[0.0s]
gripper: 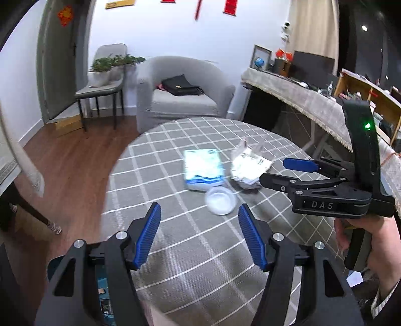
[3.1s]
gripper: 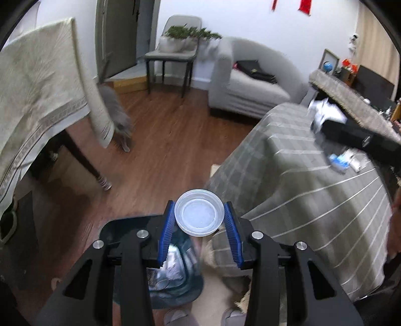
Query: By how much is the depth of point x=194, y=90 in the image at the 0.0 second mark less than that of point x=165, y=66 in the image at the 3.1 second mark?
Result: 25.9 cm
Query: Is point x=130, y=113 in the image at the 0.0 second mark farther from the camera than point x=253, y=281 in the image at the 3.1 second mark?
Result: Yes
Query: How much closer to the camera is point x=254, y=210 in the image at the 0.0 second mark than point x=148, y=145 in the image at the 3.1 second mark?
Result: 68.7 cm
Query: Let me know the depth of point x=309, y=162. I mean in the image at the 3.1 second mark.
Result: 18.3 cm
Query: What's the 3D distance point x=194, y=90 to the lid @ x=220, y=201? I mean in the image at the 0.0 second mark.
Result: 115.8 cm
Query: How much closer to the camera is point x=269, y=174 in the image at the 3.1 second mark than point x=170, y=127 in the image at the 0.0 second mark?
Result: 14.4 cm
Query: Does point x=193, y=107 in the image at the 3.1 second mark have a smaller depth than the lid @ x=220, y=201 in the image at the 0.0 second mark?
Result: No
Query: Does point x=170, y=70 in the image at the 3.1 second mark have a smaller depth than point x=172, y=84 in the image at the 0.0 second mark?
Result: No
